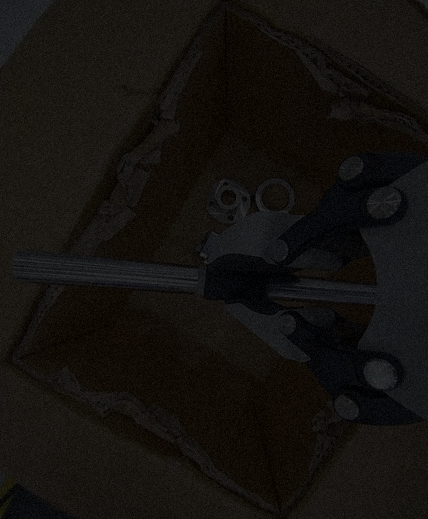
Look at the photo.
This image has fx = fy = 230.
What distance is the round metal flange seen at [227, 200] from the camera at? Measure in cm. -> About 31.1 centimeters.
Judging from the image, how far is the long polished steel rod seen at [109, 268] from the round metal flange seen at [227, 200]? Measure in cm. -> About 22.8 centimeters.
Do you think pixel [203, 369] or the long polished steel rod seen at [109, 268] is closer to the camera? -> The long polished steel rod seen at [109, 268].
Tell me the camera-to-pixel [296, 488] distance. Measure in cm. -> About 14.9 centimeters.
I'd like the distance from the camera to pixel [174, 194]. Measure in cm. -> About 26.5 centimeters.
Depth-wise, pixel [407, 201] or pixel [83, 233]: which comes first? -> Pixel [407, 201].
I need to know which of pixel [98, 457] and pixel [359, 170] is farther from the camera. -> Pixel [98, 457].
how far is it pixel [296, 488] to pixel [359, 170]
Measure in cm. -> About 21.2 centimeters.
